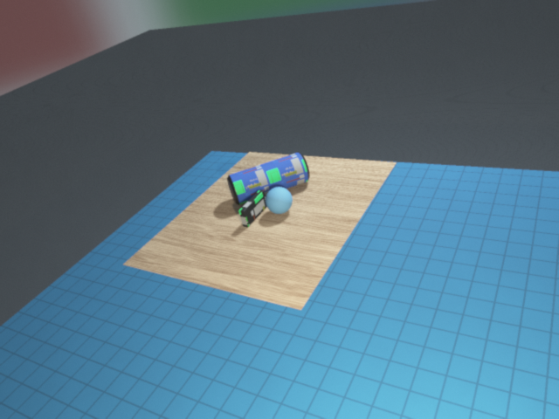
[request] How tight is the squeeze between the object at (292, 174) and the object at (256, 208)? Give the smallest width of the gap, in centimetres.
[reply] 0.9 centimetres
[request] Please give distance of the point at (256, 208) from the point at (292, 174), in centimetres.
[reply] 8.9 centimetres
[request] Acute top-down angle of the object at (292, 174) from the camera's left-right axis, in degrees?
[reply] 19 deg
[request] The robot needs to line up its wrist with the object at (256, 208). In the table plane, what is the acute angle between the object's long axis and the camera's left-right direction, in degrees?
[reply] 61 deg
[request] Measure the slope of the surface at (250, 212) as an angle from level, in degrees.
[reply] 89 deg
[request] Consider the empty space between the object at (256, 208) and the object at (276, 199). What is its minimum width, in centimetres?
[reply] 1.0 centimetres
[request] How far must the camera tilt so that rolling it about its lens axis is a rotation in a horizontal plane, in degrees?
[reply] 58 deg
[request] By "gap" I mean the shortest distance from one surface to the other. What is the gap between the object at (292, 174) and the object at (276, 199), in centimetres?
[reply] 2.4 centimetres
